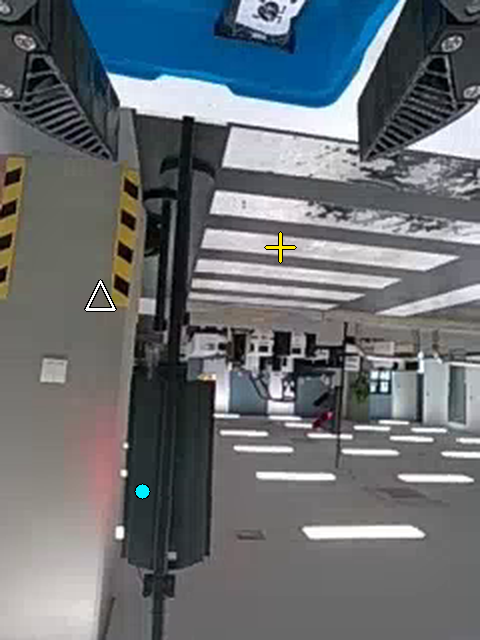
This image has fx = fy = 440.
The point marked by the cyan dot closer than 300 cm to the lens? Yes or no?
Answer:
yes
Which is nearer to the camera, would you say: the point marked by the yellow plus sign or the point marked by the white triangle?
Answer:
the point marked by the white triangle
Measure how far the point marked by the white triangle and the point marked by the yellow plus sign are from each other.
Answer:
190 cm
